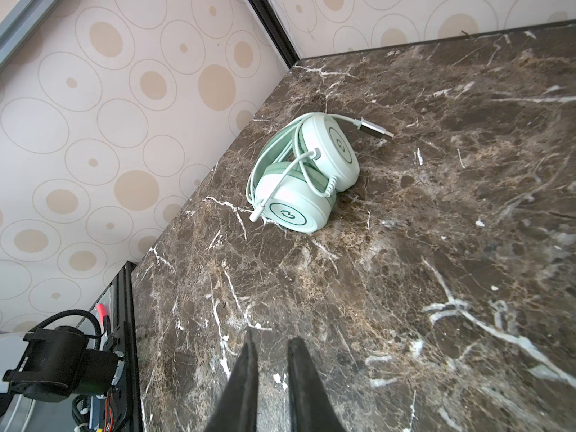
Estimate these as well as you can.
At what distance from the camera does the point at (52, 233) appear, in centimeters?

approx. 55.0 centimeters

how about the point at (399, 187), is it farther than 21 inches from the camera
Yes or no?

no

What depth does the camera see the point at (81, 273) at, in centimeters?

approx. 61.6 centimeters

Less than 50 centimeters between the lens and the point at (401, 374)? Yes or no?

yes

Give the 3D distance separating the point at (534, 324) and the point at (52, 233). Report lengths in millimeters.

approx. 829 millimeters

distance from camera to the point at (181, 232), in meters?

approx. 0.570 meters

